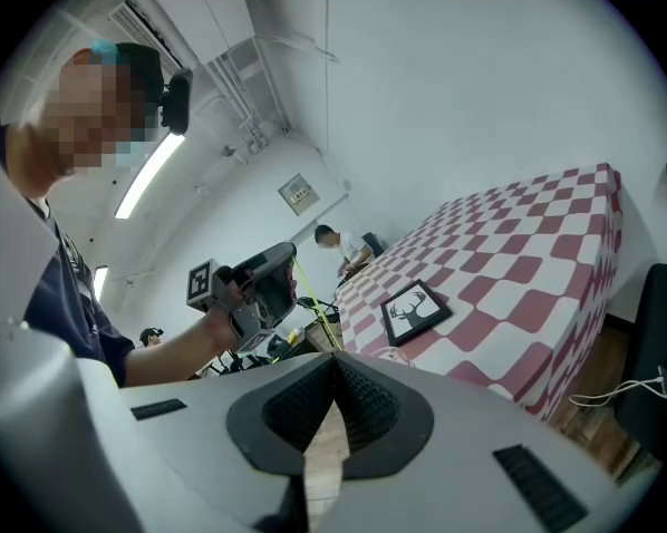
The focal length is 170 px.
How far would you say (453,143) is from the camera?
65.7cm

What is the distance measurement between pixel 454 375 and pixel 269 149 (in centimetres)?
337.1

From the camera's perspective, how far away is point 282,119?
6.996 ft

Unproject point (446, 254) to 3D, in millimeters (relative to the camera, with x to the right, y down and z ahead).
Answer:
(391, -42, 518)

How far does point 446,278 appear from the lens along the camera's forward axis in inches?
16.60

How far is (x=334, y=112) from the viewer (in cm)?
130.0

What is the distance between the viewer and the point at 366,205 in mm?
2498

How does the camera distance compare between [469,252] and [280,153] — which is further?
[280,153]

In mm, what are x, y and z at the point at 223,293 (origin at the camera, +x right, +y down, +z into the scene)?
(-162, 40, 222)

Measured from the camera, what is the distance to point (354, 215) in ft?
8.878

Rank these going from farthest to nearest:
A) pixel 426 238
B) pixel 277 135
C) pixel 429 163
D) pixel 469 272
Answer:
pixel 277 135 → pixel 429 163 → pixel 426 238 → pixel 469 272

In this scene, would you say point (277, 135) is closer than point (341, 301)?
No

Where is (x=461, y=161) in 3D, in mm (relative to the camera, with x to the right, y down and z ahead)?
(690, -576, 698)

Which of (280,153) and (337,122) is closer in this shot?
(337,122)

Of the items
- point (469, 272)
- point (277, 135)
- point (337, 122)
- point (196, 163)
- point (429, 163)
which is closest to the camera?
point (469, 272)

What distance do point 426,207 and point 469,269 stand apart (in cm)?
113.6

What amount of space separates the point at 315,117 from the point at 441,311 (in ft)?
7.771

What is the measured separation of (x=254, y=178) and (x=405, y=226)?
97.83 inches

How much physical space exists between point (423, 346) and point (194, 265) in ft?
12.240

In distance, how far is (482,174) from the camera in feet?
2.081

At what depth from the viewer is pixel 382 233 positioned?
108.36 inches

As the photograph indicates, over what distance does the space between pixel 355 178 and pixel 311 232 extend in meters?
1.091

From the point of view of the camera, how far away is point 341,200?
265.5 centimetres
